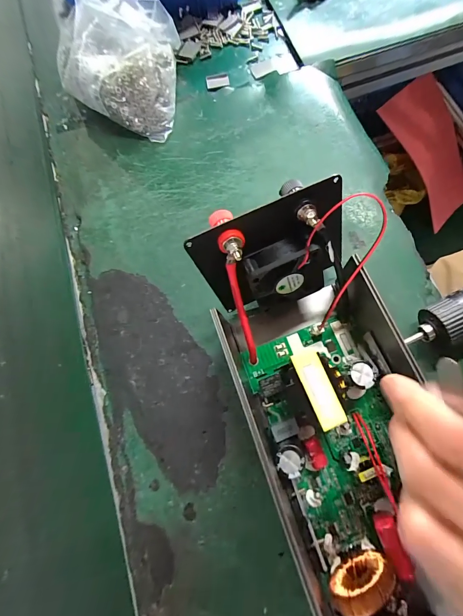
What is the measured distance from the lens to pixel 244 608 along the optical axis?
0.687 feet

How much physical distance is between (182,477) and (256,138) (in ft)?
0.97

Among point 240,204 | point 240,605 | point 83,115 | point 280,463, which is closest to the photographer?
point 280,463

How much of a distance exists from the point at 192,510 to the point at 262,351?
0.374 ft

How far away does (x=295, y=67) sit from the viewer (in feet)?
0.95

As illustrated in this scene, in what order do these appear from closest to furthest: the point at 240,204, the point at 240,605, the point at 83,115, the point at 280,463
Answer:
the point at 280,463 < the point at 240,605 < the point at 240,204 < the point at 83,115

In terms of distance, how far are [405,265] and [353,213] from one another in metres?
0.06

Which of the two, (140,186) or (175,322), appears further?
(140,186)

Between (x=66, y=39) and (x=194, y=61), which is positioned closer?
(x=66, y=39)

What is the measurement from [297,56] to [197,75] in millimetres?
111

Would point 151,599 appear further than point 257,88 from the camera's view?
No

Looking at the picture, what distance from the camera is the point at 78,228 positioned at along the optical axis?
0.936ft

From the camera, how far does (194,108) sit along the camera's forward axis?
0.30m

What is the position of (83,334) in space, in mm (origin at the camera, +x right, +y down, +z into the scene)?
(-119, 19, 269)

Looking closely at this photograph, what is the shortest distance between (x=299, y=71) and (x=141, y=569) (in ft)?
1.43

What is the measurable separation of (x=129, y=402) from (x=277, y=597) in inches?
6.17

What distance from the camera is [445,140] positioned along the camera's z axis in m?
1.04

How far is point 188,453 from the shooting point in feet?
0.77

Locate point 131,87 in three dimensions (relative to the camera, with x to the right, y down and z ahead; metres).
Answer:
(-0.088, -0.199, 0.264)

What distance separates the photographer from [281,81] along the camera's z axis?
0.955 ft

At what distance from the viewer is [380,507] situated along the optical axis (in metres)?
0.20

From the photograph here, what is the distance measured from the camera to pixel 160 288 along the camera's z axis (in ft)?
0.86

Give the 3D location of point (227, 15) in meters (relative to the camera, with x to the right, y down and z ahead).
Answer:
(-0.005, -0.331, 0.313)
